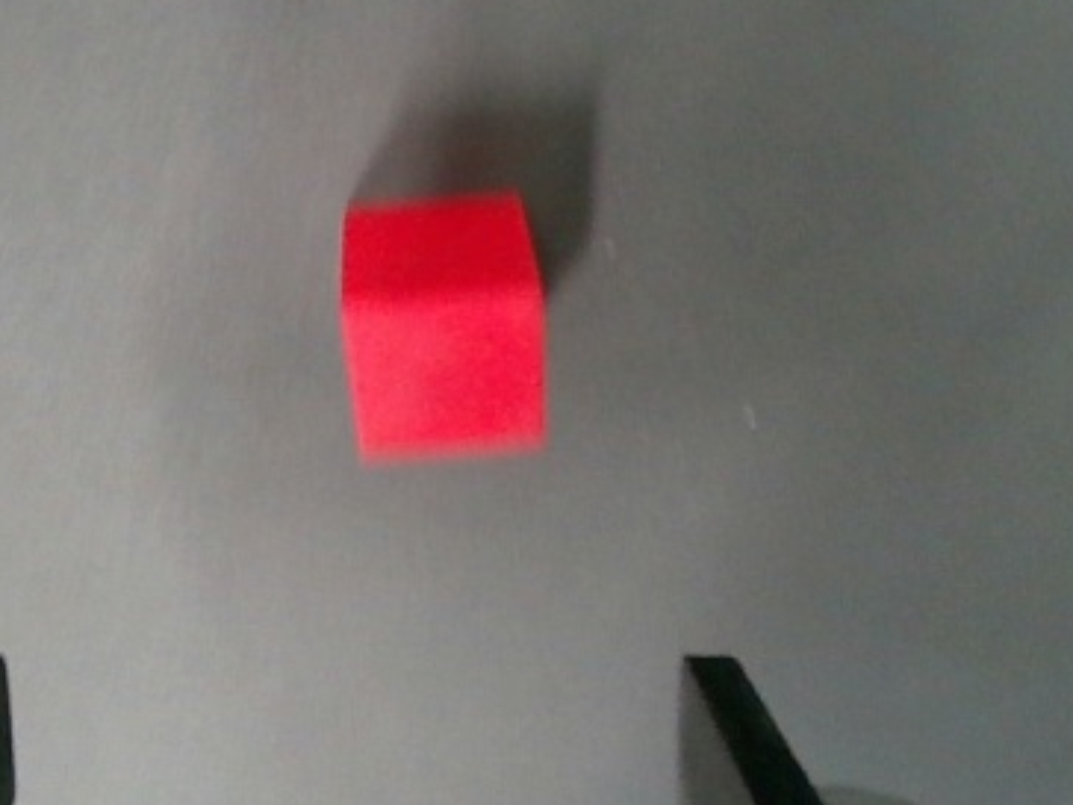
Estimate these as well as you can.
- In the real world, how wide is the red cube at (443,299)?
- Roughly 1.3 inches.
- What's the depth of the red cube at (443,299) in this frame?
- Roughly 7.6 inches.
